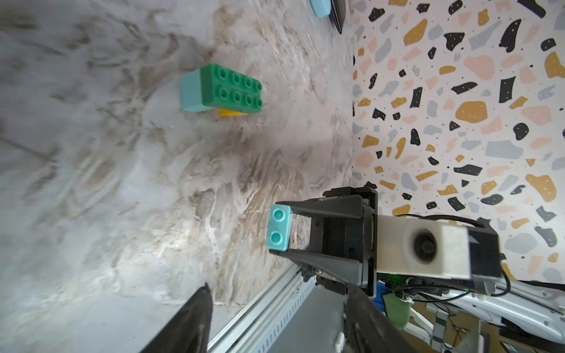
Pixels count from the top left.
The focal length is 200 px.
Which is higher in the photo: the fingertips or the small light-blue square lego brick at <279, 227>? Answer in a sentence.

The small light-blue square lego brick at <279, 227> is higher in the photo.

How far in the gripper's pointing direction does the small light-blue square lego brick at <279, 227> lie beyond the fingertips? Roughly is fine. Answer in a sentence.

The approach-axis offset between the TCP and the small light-blue square lego brick at <279, 227> is 6 centimetres.

